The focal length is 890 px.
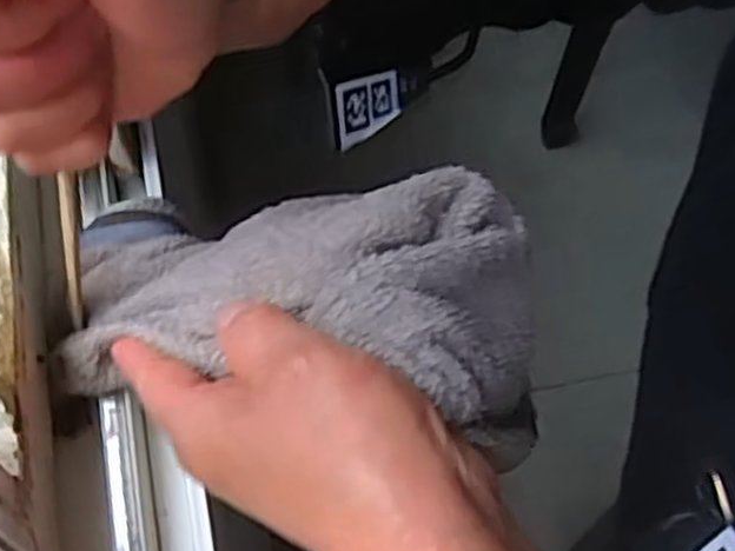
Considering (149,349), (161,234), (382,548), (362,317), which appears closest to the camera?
(382,548)

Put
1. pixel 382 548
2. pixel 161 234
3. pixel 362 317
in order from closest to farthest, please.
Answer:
pixel 382 548, pixel 362 317, pixel 161 234

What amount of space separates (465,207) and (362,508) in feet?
0.41

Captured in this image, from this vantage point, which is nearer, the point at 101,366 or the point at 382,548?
the point at 382,548

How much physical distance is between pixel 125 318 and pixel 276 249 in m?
0.07

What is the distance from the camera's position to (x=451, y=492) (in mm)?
225

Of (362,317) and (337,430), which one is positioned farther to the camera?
(362,317)

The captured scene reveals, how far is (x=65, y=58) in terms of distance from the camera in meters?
0.24

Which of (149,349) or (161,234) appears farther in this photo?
(161,234)

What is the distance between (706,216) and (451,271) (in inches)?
3.40

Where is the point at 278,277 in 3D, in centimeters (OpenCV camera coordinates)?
(-2.8, 0.1, 28.0)

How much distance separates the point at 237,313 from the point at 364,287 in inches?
1.61

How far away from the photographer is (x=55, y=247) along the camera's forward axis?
1.226ft

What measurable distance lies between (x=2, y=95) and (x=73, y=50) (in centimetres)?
2.3

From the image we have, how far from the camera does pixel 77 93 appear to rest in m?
0.25

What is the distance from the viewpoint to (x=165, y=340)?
0.30 m

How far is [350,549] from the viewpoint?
0.741 feet

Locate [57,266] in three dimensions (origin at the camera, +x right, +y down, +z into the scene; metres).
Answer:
(-0.134, -0.004, 0.379)

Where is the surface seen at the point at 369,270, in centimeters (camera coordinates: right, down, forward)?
(0.0, -0.2, 27.3)

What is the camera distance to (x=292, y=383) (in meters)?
0.23

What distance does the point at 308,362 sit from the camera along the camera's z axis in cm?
23.6

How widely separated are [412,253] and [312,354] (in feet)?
0.20

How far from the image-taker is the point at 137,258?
34.0cm
